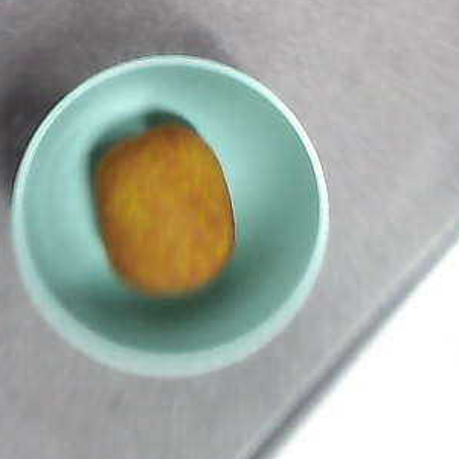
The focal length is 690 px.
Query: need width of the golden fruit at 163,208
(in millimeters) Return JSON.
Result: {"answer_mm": 55}
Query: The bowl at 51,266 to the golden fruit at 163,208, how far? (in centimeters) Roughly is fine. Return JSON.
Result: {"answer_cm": 5}
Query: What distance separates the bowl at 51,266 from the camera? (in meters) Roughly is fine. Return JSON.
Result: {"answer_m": 0.27}
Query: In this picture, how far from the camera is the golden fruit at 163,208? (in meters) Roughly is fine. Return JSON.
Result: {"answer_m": 0.27}
